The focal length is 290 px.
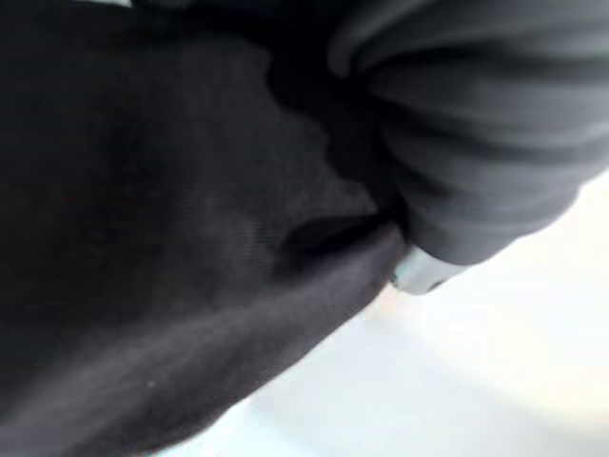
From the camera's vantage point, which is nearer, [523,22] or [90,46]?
[523,22]

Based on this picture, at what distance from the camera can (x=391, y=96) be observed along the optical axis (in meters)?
0.070

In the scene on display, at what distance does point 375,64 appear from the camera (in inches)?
2.75

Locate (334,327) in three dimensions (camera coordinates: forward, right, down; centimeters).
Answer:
(9.5, 0.7, 2.9)

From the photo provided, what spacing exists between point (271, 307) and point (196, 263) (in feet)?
0.070

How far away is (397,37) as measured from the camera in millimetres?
62

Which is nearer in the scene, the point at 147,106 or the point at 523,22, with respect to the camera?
the point at 523,22

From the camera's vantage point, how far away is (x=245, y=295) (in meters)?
0.068

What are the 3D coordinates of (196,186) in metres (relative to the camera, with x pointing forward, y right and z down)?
(0.072, -0.029, -0.013)

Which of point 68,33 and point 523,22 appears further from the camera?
point 68,33

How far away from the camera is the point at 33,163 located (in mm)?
62

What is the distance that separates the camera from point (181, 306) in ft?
0.204

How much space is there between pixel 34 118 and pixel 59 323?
1.83 inches

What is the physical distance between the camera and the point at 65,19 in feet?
0.243

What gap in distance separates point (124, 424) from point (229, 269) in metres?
0.047

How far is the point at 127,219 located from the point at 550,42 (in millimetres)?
91

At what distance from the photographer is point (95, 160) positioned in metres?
0.068

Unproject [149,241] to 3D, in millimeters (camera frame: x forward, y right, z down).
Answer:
(66, -37, 1)

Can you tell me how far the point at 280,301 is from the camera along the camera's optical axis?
7.3cm

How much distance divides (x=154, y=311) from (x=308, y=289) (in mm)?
35
